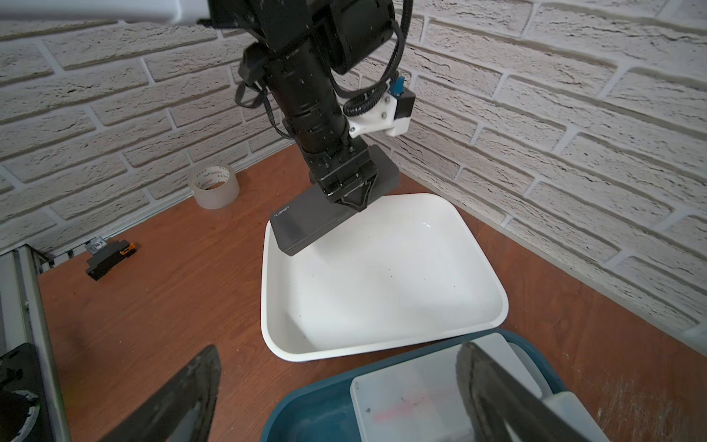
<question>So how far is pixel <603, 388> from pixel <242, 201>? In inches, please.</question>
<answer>27.1 in</answer>
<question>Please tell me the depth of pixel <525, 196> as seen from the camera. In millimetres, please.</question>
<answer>490 mm</answer>
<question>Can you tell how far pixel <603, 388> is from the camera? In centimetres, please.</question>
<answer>35.6 cm</answer>
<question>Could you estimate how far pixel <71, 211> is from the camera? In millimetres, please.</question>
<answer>497 mm</answer>
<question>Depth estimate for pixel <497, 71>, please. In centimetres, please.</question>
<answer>42.9 cm</answer>
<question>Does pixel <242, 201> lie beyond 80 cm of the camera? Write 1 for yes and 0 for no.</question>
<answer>0</answer>
